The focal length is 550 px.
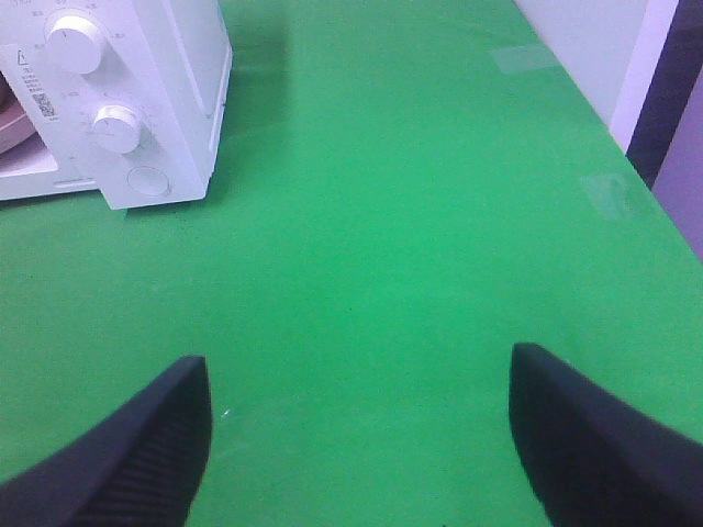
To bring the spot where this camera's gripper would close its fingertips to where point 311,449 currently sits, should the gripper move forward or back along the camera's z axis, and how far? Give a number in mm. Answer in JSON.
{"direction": "forward", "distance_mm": 248}

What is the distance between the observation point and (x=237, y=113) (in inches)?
25.53

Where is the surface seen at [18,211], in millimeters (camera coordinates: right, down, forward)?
(-338, -33, 561)

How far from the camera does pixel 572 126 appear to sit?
57.9 centimetres

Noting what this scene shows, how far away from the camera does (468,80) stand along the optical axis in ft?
2.153

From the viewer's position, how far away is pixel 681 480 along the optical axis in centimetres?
6.8

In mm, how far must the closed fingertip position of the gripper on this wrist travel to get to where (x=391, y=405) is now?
278

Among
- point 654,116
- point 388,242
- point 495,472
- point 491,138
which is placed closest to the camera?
point 495,472

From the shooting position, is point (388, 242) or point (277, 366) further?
point (388, 242)

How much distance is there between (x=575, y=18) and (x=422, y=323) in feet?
1.350

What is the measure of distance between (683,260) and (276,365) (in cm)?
33.6

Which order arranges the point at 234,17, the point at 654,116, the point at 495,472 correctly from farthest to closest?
1. the point at 654,116
2. the point at 234,17
3. the point at 495,472

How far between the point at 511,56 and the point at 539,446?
2.155ft

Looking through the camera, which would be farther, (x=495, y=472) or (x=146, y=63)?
(x=146, y=63)

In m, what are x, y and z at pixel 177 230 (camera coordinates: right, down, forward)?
(-0.166, -0.013, 0.525)

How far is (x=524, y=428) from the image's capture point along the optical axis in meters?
0.116

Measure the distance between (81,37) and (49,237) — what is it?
8.75 inches

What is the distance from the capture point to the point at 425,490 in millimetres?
345

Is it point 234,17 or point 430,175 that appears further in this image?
point 234,17

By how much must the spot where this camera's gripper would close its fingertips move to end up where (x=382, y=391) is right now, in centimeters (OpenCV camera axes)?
(2.2, 7.4, 27.2)

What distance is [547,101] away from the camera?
614mm

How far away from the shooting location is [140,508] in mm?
83

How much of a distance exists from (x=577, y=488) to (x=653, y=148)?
1.538 metres

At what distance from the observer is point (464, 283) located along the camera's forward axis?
0.452 meters

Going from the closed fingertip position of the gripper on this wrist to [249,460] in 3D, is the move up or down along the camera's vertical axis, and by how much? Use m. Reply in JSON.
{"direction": "down", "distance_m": 0.113}

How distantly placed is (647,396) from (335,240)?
0.269 m

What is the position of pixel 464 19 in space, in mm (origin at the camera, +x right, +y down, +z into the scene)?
(153, -307, 755)
